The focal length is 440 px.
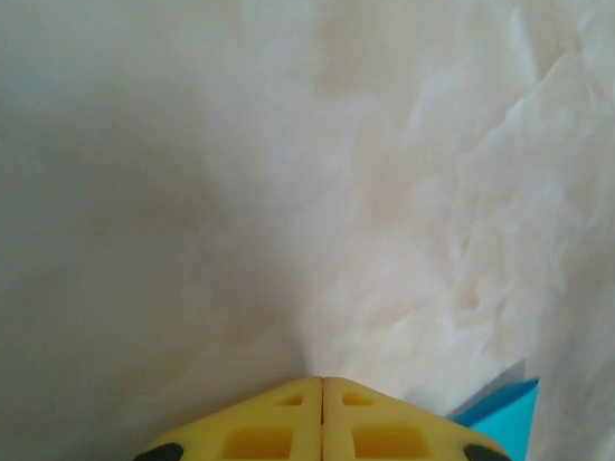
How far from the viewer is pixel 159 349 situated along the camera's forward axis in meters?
0.073

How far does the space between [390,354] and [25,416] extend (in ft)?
0.258

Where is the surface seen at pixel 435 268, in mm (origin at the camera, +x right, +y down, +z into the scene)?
(35, 10, 118)

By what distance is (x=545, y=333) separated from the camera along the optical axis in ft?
0.564

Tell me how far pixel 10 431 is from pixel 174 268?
0.031 m

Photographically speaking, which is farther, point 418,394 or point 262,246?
point 418,394

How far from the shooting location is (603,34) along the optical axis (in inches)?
6.36

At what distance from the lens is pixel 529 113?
136 mm

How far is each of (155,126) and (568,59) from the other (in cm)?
14.4

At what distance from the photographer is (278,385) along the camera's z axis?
0.294 feet

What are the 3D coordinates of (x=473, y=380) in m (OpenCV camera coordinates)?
(0.054, 0.049, 0.141)

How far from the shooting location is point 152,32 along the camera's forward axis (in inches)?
2.53

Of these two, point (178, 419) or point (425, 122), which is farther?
point (425, 122)

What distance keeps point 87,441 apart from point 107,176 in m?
0.041

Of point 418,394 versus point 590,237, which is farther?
point 590,237

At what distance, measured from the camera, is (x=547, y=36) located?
0.445 feet

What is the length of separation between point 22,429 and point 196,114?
5.2 cm

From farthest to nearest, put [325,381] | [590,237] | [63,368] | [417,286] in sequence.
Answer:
[590,237]
[417,286]
[325,381]
[63,368]

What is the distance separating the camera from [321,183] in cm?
8.8

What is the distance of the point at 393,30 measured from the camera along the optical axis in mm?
94

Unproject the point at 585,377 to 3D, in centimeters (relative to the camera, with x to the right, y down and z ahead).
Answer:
(14.0, 7.4, 21.4)

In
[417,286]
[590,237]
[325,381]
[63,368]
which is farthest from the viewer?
[590,237]

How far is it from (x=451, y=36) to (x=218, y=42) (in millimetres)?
63
